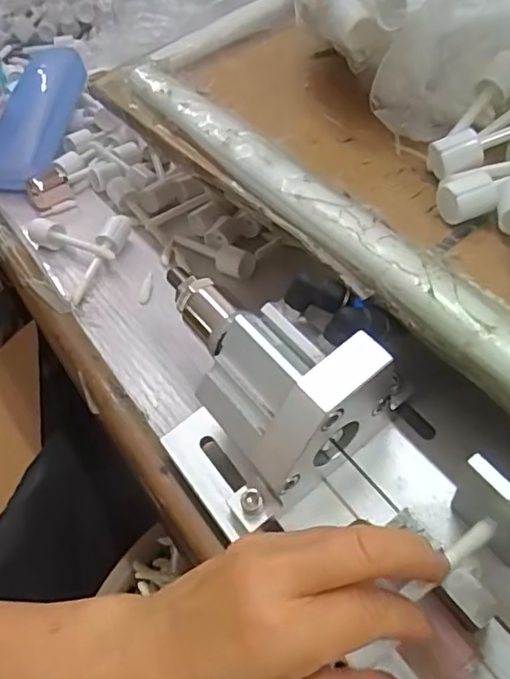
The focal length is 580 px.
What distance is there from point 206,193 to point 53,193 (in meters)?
0.132

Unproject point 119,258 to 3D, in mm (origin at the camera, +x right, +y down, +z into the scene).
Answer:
(-103, -61, 440)

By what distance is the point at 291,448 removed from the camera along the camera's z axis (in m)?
0.248

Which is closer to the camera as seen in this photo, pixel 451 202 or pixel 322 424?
pixel 322 424

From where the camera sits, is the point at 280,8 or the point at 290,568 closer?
the point at 290,568

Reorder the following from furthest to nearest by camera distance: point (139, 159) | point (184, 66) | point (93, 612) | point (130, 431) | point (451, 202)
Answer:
point (139, 159), point (184, 66), point (130, 431), point (451, 202), point (93, 612)

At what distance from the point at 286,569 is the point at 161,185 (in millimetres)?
349

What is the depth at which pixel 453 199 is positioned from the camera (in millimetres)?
278

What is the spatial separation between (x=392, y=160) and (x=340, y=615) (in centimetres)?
23.6

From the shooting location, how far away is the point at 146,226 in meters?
0.449

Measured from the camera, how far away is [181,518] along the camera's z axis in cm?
30.2

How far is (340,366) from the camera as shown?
241 mm

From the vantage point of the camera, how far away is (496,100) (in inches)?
12.42

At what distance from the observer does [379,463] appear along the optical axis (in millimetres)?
285

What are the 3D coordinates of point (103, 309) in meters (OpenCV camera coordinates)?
(-0.106, -0.021, 0.407)

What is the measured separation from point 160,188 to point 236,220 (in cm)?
7.5

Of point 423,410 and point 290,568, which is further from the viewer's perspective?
point 423,410

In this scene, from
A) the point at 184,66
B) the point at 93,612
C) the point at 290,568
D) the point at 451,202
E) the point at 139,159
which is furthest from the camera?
the point at 139,159

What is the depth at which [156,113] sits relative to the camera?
0.372 metres

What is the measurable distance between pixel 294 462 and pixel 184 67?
0.296 meters

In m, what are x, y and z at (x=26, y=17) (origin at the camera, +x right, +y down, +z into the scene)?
(-0.264, -0.373, 0.665)

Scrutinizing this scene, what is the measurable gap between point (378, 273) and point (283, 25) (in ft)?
0.859

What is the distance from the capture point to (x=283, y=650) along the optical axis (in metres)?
0.181
